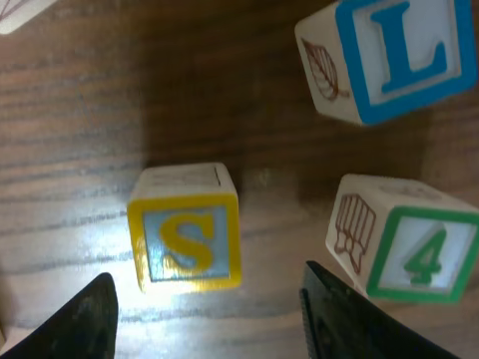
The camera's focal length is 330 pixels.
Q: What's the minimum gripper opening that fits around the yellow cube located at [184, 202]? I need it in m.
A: Approx. 0.029 metres
